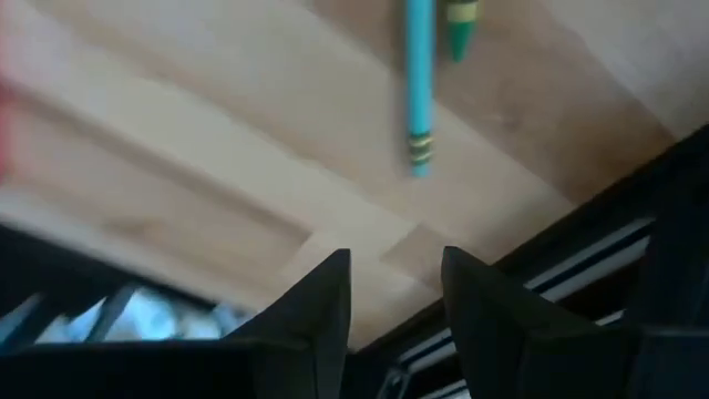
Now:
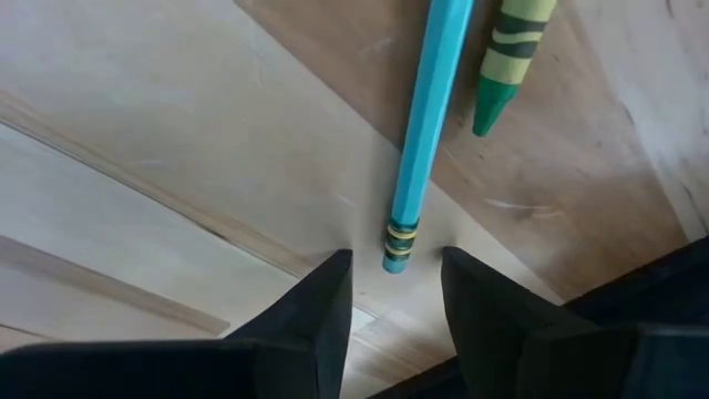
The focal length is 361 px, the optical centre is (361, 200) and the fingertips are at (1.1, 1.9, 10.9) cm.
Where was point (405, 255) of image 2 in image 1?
[425, 159]
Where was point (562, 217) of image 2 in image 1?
[548, 125]
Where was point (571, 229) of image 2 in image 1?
[560, 137]
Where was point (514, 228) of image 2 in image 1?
[509, 137]
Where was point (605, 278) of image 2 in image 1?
[609, 179]
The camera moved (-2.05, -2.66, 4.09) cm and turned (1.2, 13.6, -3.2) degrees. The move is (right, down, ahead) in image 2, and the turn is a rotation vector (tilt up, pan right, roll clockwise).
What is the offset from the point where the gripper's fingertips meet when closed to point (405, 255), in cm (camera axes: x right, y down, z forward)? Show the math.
Same point in image 1: (425, 159)
Lens distortion: small
Without the rotation = (425, 159) rotated by (-1.2, -13.6, 3.2) degrees = (341, 168)
Parallax in y = 168 - 255 = -87 px
Pixels from centre = 168 - 200 = -32 px
Depth = (focal length × move down - pixels from centre × move ahead) / parallax = (361 × (-2.66) - (-32) × 4.09) / (-87) = (-960.26 - (-130.88)) / (-87) = -829.38 / (-87) = 9.5 cm
Right of the camera = (x - centre x) × depth / focal length = (405 - 361) × 9.5 / 361 = 1.2 cm
Down from the camera = (y - centre y) × depth / focal length = (255 - 200) × 9.5 / 361 = 1.4 cm
From the fingertips = (right, down, depth) - fingertips = (1.2, 1.4, 9.5) - (1.1, 1.9, 10.9) = (0.1, -0.5, -1.4) cm
Between the fingers? yes
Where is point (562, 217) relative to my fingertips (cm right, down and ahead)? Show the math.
Same point in image 1: (548, 125)
Lens distortion: small
Without the rotation = (548, 125) rotated by (-1.2, -13.6, 3.2) degrees = (452, 146)
Parallax in x = 452 - 562 = -110 px
Pixels from centre = 452 - 361 = 91 px
Depth = (focal length × move right - pixels from centre × move ahead) / parallax = (361 × (-2.05) - 91 × 4.09) / (-110) = (-740.05 - 372.19) / (-110) = -1112.24 / (-110) = 10.1 cm
Right of the camera = (x - centre x) × depth / focal length = (562 - 361) × 10.1 / 361 = 5.6 cm
Down from the camera = (y - centre y) × depth / focal length = (217 - 200) × 10.1 / 361 = 0.5 cm
From the fingertips = (right, down, depth) - fingertips = (5.6, 0.5, 10.1) - (1.1, 1.9, 10.9) = (4.5, -1.4, -0.8) cm
Between the fingers? maybe
